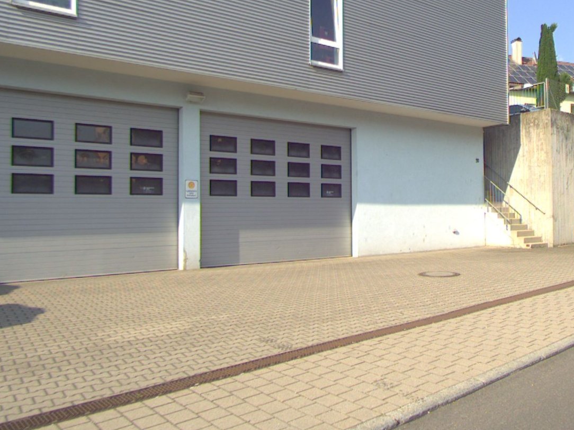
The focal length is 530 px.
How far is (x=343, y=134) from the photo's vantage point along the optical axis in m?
14.5

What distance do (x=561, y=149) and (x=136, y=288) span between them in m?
13.9

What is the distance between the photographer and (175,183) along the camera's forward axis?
1214 cm

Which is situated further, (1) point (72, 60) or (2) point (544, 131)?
(2) point (544, 131)

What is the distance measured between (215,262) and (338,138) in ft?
15.3

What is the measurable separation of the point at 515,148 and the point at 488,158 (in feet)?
3.95

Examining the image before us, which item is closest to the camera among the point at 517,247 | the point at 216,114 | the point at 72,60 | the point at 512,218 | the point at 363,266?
the point at 72,60

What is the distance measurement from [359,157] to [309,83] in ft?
9.70

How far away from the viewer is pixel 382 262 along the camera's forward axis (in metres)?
12.5

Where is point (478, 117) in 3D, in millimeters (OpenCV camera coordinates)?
(5955, -2929, 15568)

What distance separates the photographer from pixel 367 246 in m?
14.6

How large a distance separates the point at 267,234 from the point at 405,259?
3.50 meters

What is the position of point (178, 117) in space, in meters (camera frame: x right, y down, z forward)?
(-2.35, -2.11, 12.10)

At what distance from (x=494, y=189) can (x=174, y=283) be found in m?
12.7

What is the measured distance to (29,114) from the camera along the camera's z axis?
35.2 ft

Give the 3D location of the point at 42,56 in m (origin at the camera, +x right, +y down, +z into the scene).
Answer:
(-4.40, -2.81, 10.26)

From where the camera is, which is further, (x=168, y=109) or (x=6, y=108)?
(x=168, y=109)

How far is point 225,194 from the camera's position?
1276 cm

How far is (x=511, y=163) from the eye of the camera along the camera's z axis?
1743 centimetres

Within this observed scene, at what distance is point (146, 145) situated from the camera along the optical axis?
11.8m

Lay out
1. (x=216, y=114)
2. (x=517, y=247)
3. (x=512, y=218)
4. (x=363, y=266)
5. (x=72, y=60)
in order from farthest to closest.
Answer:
(x=512, y=218)
(x=517, y=247)
(x=216, y=114)
(x=363, y=266)
(x=72, y=60)

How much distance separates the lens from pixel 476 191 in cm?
1701

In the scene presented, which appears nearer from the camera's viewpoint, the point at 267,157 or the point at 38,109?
the point at 38,109
